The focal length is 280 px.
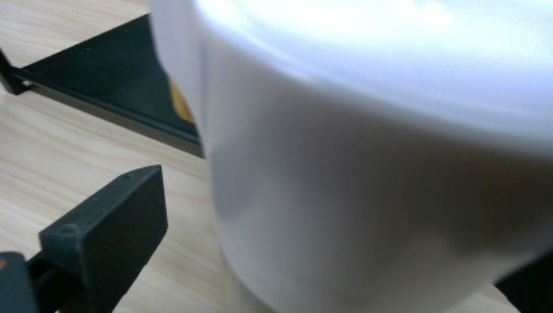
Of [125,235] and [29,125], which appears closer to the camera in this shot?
[125,235]

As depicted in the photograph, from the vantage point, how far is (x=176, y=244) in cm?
13.5

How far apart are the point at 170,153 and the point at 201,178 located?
28 millimetres

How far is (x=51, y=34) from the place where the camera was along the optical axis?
268 millimetres

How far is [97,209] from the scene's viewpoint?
64 millimetres

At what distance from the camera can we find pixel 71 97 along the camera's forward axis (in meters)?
0.185

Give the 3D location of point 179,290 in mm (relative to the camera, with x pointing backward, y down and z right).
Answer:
(-121, 58, -42)

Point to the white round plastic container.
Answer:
[365, 171]

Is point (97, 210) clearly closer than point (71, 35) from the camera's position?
Yes

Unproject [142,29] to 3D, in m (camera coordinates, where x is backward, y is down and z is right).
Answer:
(-0.258, -0.116, -0.122)

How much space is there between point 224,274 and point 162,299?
2.7 cm

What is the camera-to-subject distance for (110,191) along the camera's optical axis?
7.2cm

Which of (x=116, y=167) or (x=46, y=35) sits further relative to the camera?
(x=46, y=35)

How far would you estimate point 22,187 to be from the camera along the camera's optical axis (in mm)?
149

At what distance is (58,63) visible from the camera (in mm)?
206

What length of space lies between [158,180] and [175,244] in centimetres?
6.2

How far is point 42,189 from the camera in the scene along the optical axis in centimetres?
14.9

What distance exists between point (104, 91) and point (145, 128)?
0.133 ft
